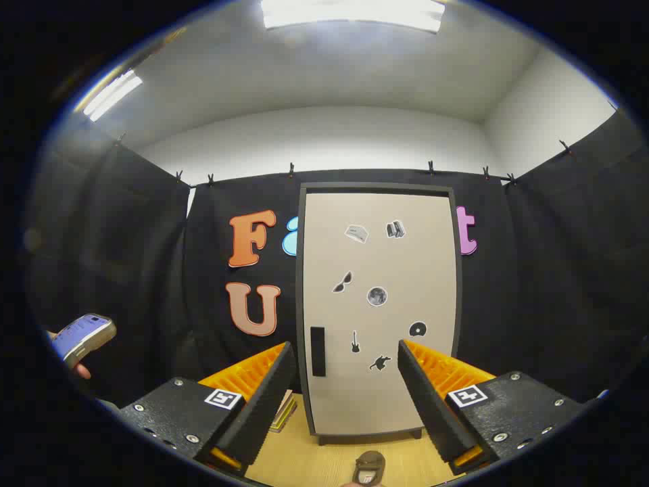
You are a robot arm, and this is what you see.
Which is the more distant of pixel (443, 126) and pixel (428, 271)? Answer: Pixel (443, 126)
what's the real distance pixel (446, 276) to pixel (218, 314) Answer: 98.6 cm
does pixel (446, 276) sit closer to the lens than pixel (286, 215) does Answer: Yes
which of pixel (413, 237) and pixel (218, 314) does the camera see from farther away Answer: Pixel (218, 314)
